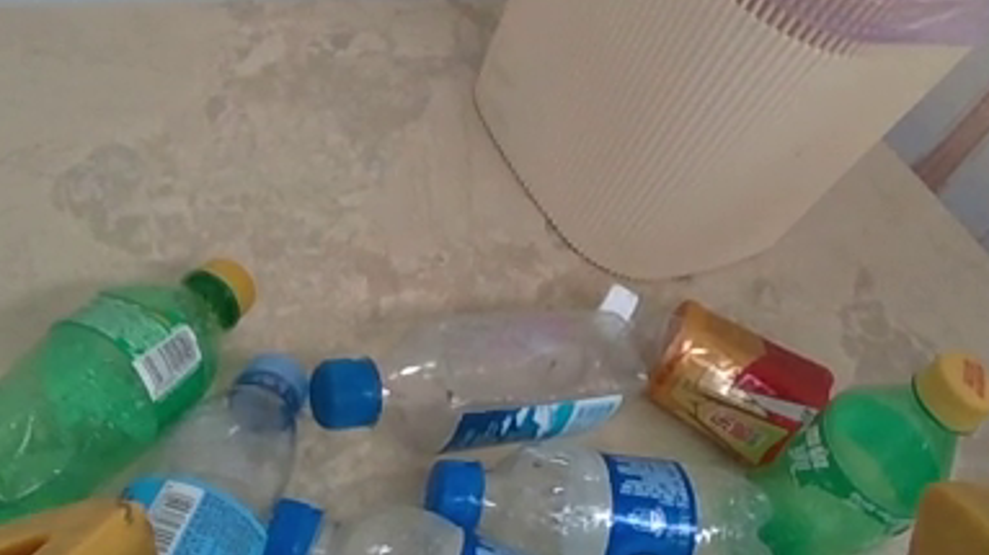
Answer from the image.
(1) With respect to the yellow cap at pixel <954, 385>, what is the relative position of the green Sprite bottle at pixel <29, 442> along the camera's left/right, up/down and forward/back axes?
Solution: 347 mm to the left, then 6 mm down, then 63 mm back
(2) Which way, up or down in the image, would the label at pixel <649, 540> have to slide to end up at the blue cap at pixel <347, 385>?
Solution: up
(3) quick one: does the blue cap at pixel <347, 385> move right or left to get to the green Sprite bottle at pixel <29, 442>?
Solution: left
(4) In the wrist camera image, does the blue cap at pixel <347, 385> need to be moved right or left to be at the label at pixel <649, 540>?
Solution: right
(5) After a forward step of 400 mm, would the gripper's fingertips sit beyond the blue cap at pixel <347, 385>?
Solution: yep
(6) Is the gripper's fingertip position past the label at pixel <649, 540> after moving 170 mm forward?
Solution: nope
